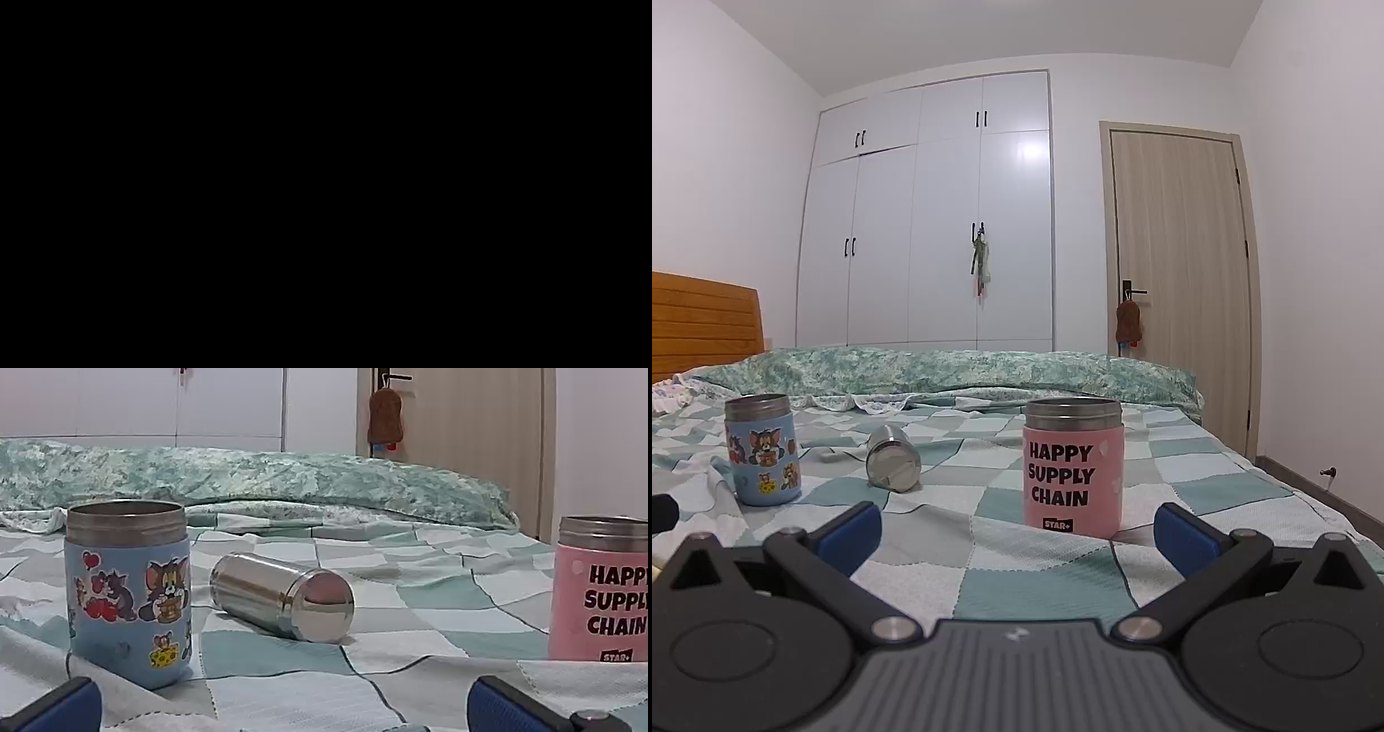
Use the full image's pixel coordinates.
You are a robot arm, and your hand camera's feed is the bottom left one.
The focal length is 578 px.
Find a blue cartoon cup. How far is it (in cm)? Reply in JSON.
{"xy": [127, 594], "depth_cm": 33.3}
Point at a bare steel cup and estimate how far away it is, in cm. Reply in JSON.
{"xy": [281, 595], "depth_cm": 46.5}
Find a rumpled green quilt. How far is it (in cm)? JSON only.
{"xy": [150, 472], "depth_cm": 122.1}
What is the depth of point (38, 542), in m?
0.922
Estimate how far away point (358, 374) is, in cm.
236.8
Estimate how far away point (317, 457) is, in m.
1.278
